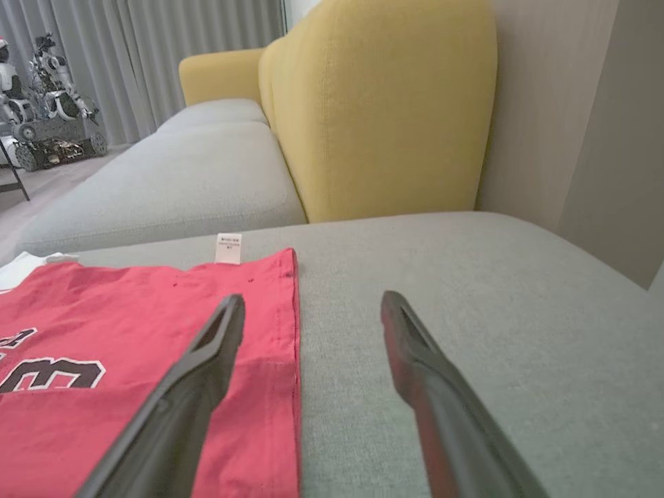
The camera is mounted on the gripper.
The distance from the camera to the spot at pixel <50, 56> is 266.9 centimetres.
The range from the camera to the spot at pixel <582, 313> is 28.8 centimetres.
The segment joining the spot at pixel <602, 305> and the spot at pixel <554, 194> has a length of 26.9 centimetres.
